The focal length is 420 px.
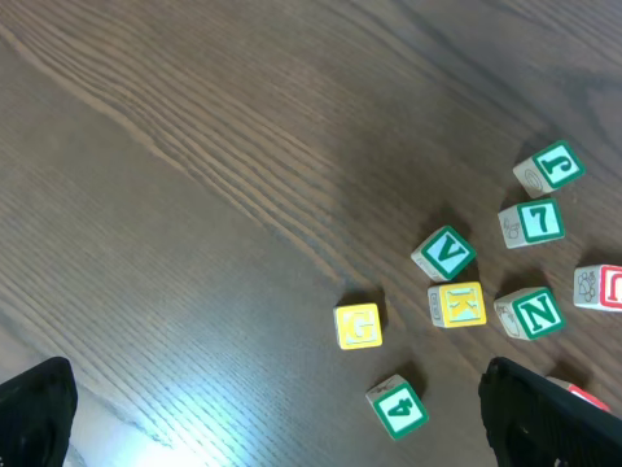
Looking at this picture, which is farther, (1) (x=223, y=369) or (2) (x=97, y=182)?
(2) (x=97, y=182)

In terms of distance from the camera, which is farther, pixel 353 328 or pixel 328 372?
pixel 328 372

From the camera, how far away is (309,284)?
1.125 ft

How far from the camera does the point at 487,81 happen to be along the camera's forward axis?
14.75 inches

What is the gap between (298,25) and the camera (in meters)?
0.38

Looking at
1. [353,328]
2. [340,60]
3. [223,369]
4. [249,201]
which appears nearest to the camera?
[353,328]

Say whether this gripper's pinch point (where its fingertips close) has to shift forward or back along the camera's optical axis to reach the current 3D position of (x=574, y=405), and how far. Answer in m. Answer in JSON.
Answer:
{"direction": "back", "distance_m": 0.020}

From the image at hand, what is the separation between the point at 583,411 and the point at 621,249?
344 millimetres

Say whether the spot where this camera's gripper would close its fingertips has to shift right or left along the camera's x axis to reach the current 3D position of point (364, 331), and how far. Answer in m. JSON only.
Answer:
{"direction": "right", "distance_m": 0.048}

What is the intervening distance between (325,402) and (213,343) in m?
0.10

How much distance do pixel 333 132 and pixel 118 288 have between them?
8.86 inches

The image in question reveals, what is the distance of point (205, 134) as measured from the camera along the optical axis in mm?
363

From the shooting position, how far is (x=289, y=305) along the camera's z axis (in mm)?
340

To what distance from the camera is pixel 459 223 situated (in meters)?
0.35

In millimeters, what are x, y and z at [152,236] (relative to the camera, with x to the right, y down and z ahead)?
(-135, 3, 347)

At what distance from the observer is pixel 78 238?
346 millimetres

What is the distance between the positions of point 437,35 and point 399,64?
43mm

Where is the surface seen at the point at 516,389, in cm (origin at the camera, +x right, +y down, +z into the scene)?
(4.0, 3.1, 8.6)

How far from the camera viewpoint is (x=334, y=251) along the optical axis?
0.35 meters

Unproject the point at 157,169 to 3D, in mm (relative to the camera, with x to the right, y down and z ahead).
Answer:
(-134, -56, 357)

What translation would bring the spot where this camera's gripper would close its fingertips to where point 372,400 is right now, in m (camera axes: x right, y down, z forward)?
(0.054, 0.087, 0.216)

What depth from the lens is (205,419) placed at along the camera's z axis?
1.064 feet

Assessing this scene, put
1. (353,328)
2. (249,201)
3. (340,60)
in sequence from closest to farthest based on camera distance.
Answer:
(353,328)
(249,201)
(340,60)

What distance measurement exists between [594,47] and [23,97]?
1.672 ft

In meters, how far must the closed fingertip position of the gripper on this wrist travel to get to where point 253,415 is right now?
0.26

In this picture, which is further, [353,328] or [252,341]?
[252,341]

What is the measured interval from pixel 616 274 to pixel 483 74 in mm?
189
